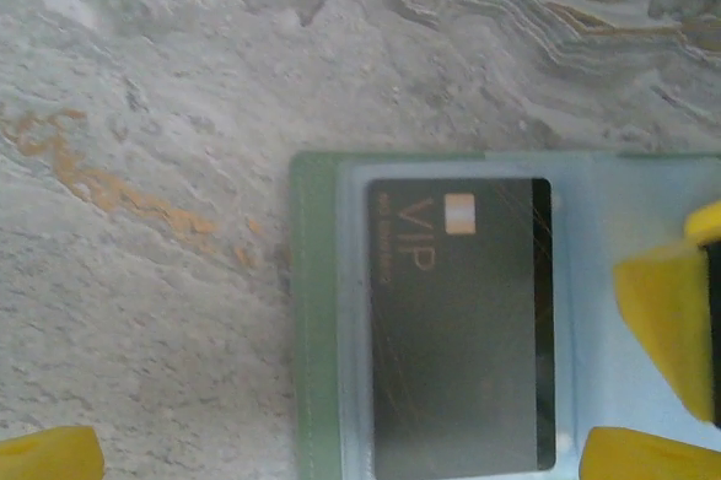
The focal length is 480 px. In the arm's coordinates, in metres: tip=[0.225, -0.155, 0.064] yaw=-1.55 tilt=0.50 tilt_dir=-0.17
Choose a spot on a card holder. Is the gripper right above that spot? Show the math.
Card holder: at (313, 348)
Where the gripper would land: (323, 399)
Gap right in the picture ≈ -0.003 m
Gap up in the picture ≈ 0.015 m
Picture right, in the arm's axes = (cos(yaw), sin(yaw)) = (cos(-1.55), sin(-1.55)) = (0.021, -1.000)
Picture up, in the arm's axes = (-sin(yaw), cos(yaw)) = (1.000, 0.021)
Move = gap right · picture right + gap up · picture up = -0.003 · (0.021, -1.000) + 0.015 · (1.000, 0.021) = (0.015, 0.003) m
Goal = tip + move = (0.225, -0.155) + (0.015, 0.003) = (0.240, -0.152) m
Distance to move = √(0.015² + 0.003²) = 0.015 m
Lined up (within 0.02 m)? 0.015 < 0.02, so yes
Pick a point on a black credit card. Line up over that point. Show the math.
Black credit card: at (457, 334)
Where the gripper would land: (323, 399)
Gap right in the picture ≈ 0.037 m
Gap up in the picture ≈ 0.019 m
Picture right, in the arm's axes = (cos(yaw), sin(yaw)) = (cos(-1.55), sin(-1.55)) = (0.021, -1.000)
Picture up, in the arm's axes = (-sin(yaw), cos(yaw)) = (1.000, 0.021)
Move = gap right · picture right + gap up · picture up = 0.037 · (0.021, -1.000) + 0.019 · (1.000, 0.021) = (0.020, -0.037) m
Goal = tip + move = (0.225, -0.155) + (0.020, -0.037) = (0.245, -0.192) m
Distance to move = √(0.020² + (-0.037)²) = 0.042 m
Already lined up (within 0.02 m)? 0.042 ≥ 0.02, so no
